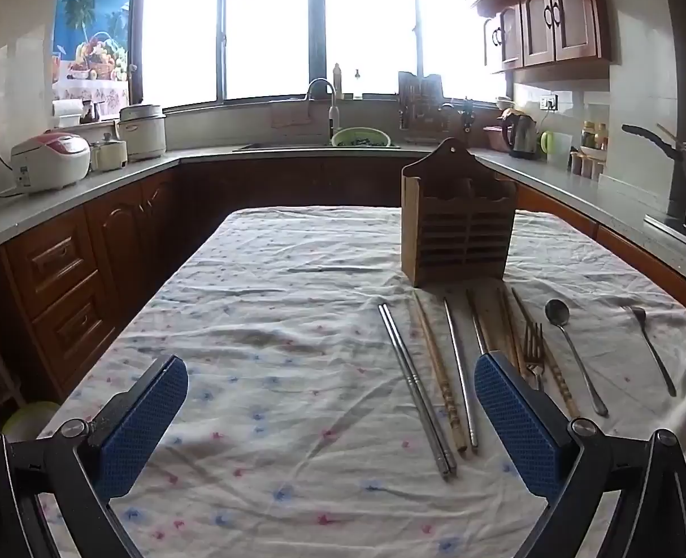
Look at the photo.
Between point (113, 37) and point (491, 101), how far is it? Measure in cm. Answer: around 260 cm
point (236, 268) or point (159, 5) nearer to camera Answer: point (236, 268)
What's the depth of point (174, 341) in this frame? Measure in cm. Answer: around 33 cm
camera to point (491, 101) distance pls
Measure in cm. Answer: around 196 cm
